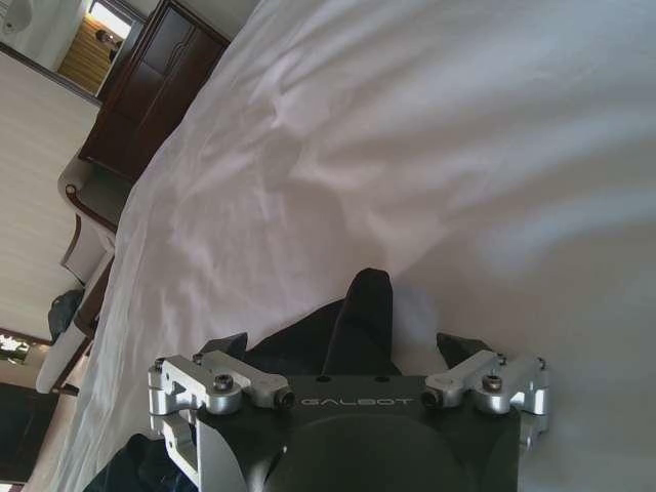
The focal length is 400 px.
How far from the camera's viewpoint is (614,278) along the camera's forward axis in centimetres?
15.0

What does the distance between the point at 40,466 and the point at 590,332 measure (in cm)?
477.8

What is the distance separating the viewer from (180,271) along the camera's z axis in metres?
0.541

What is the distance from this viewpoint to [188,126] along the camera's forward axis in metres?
1.029

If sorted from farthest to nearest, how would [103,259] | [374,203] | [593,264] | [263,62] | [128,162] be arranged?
[103,259]
[128,162]
[263,62]
[374,203]
[593,264]

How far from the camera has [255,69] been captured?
68.3 centimetres

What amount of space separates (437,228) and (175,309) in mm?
366

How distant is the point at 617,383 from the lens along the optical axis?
0.449 ft

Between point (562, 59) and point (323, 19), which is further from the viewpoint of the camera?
point (323, 19)

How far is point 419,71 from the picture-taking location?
0.279 m

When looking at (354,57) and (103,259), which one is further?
(103,259)

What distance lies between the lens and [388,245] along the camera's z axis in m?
0.252

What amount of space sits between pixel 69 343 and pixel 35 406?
162.7 cm

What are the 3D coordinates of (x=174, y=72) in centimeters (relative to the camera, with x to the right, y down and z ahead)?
(-91.9, -109.7, 245.9)

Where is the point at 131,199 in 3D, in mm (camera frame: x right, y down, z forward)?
(-594, -156, 1237)

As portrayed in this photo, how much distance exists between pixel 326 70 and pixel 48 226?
11.894 ft

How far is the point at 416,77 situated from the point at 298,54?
0.258 meters

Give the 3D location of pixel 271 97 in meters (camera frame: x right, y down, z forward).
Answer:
(-0.071, -0.205, 0.539)

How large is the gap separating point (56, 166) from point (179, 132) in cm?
252.1

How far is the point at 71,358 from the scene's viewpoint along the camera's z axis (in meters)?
3.144

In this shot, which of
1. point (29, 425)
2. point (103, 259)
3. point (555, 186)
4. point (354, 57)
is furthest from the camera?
point (29, 425)

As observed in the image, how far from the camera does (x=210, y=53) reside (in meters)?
2.450
